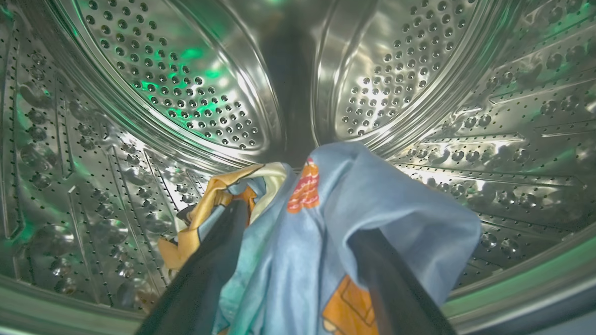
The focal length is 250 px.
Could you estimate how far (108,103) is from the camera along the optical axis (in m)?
0.32

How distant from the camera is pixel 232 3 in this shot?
0.836 feet

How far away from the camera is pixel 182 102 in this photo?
34.6cm

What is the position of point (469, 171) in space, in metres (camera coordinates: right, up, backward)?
(0.188, -0.004, -0.269)

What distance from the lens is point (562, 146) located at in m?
0.20

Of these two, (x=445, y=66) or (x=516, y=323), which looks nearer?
(x=516, y=323)

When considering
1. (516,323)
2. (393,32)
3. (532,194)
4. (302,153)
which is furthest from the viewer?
(302,153)

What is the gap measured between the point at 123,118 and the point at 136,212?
5.80 inches

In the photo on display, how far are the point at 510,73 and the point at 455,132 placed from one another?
3.22 inches

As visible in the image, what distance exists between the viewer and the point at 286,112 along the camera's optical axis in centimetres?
34.0

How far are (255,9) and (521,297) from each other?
0.31 m

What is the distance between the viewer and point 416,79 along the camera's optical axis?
0.33 m

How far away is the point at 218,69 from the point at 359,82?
7.27 inches

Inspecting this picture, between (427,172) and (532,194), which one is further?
(427,172)

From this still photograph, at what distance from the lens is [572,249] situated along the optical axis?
11.6 cm

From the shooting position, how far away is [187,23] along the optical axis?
0.28 meters

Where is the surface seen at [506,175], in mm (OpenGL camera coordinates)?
(203, -8, -235)

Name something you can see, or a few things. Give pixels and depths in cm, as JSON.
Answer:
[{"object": "drum", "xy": [130, 85], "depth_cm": 32.4}]
